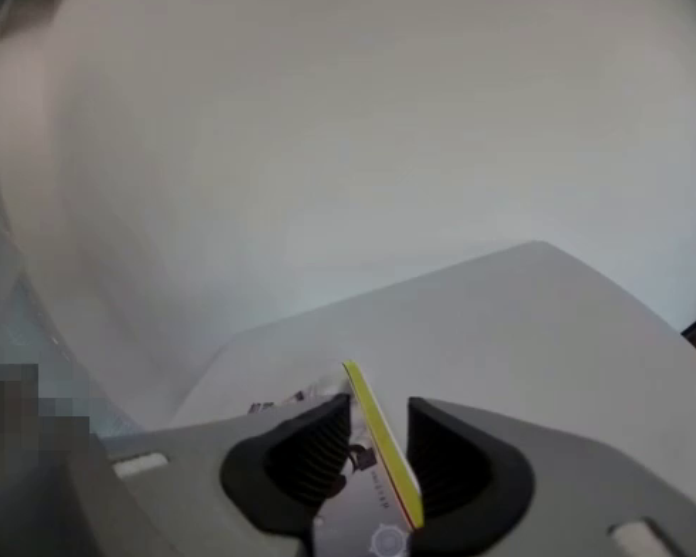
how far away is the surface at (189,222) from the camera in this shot 0.488 metres.
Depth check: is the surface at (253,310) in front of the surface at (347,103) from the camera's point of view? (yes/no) No.
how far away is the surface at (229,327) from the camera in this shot 0.586 metres.
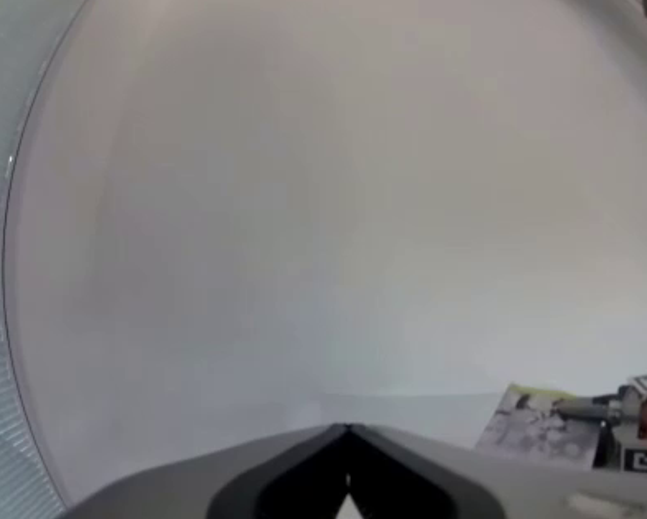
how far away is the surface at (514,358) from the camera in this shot 0.493 metres.
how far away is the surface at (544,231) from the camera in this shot 0.499 metres.
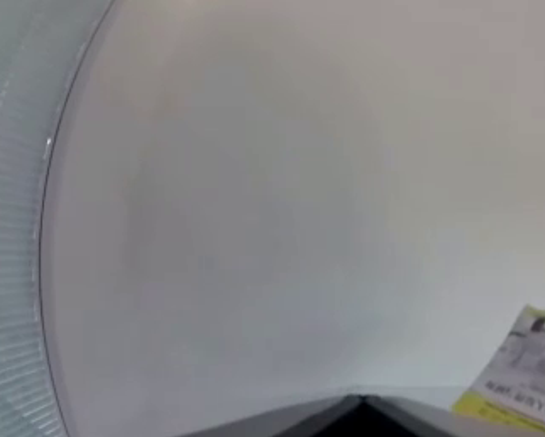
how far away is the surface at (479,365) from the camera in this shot 0.450 metres.
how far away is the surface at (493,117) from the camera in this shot 0.572 metres.
